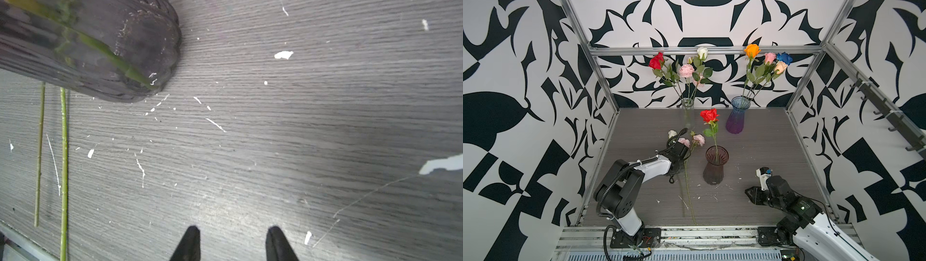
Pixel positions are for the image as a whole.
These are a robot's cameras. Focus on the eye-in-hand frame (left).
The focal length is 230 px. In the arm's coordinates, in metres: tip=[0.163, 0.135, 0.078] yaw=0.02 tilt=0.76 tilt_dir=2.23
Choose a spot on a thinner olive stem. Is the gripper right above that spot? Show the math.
Thinner olive stem: pixel (40, 146)
Where the gripper would land: (285, 193)
Gap right in the picture ~ -0.327 m
Gap up in the picture ~ 0.023 m
Picture right, in the arm's axes = (cos(yaw), sin(yaw)) = (cos(0.02), sin(0.02)) = (1.000, 0.020)
Picture up, in the arm's axes = (-sin(yaw), cos(yaw)) = (-0.020, 1.000)
Move = gap right * picture right + gap up * picture up = -0.327 * (1.000, 0.020) + 0.023 * (-0.020, 1.000) = (-0.327, 0.016) m
Target = tip + move = (0.163, 0.135) + (-0.327, 0.016) = (-0.164, 0.151) m
Distance to move = sqrt((-0.327)**2 + 0.016**2) = 0.327 m
Lined up (within 0.02 m)? 0.327 >= 0.02, so no
